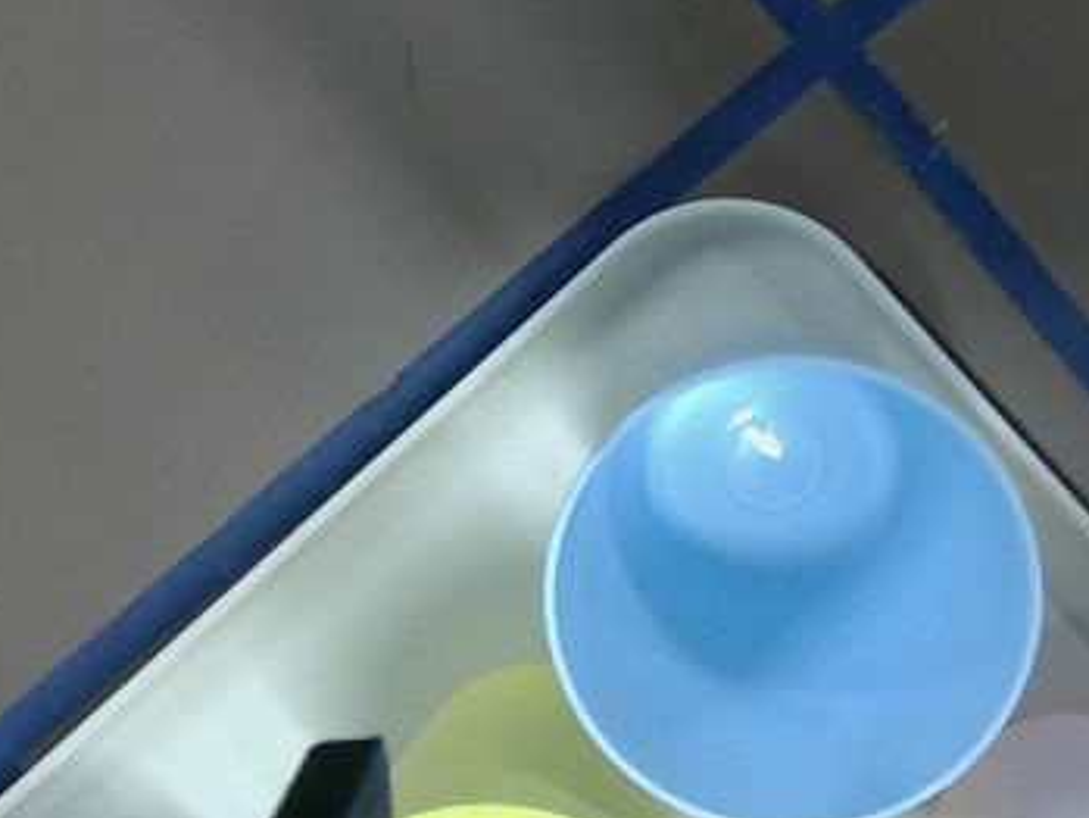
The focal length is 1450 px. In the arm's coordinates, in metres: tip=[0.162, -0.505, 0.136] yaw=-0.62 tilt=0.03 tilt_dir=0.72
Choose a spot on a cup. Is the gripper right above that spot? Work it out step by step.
Cup: pixel (797, 576)
Going straight down, the gripper lands at: (772, 471)
Gap right in the image ≈ 0.004 m
Gap up in the image ≈ -0.022 m
Image right, in the arm's axes = (cos(yaw), sin(yaw)) = (cos(-0.62), sin(-0.62)) = (0.814, -0.581)
Image up, in the arm's axes = (-sin(yaw), cos(yaw)) = (0.581, 0.814)
Move = gap right * image right + gap up * image up = 0.004 * (0.814, -0.581) + (-0.022) * (0.581, 0.814) = (-0.010, -0.020) m
New position = tip + move = (0.162, -0.505) + (-0.010, -0.020) = (0.152, -0.525) m
Distance to move = sqrt((-0.010)^2 + (-0.020)^2) = 0.022 m
Lined up (within 0.02 m)? 0.022 >= 0.02, so no
